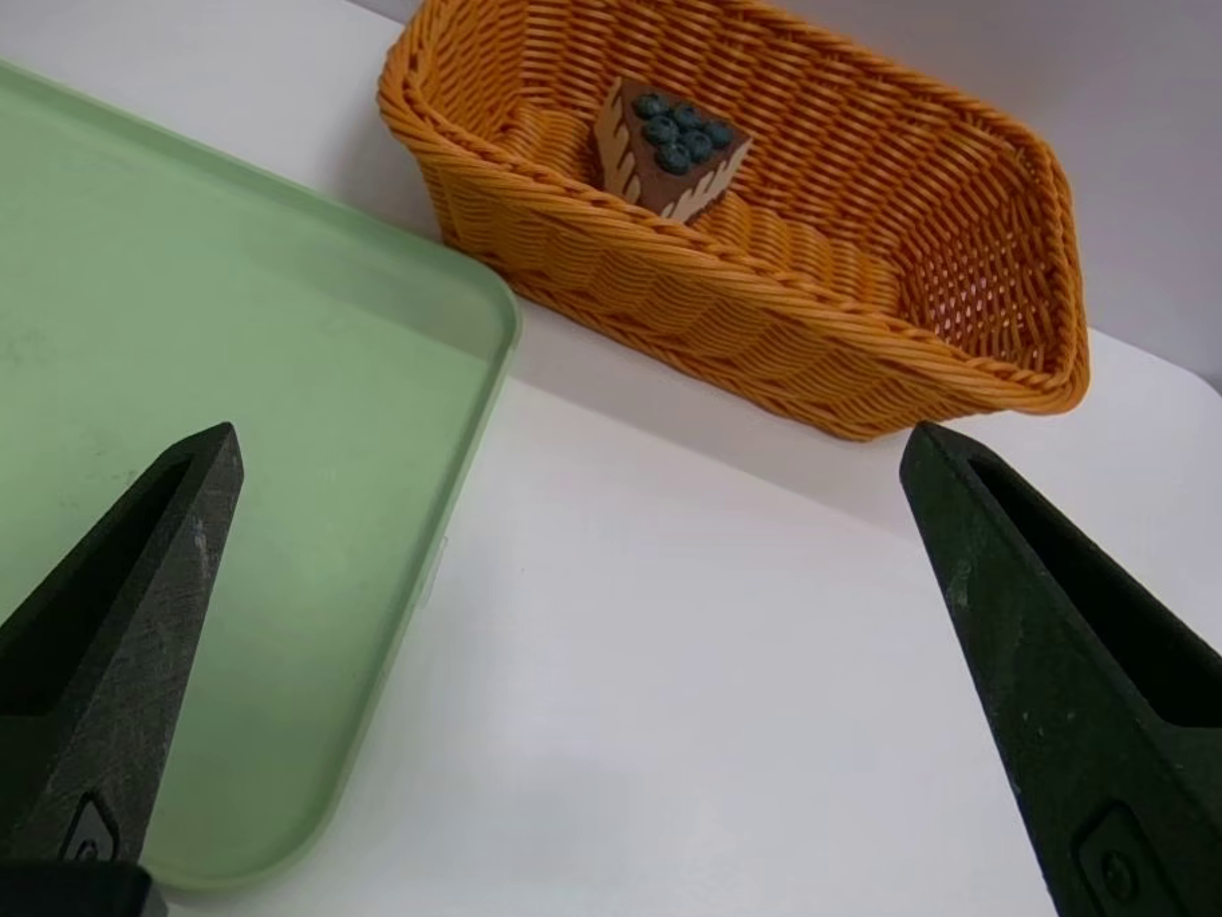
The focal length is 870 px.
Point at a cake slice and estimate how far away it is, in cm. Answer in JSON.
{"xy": [674, 149], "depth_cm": 37.4}
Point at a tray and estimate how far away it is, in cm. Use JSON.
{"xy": [138, 296], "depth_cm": 34.0}
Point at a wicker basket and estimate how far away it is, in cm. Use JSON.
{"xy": [828, 323], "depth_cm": 31.1}
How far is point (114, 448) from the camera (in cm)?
30.6
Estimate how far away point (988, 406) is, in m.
0.329
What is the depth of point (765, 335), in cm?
34.6
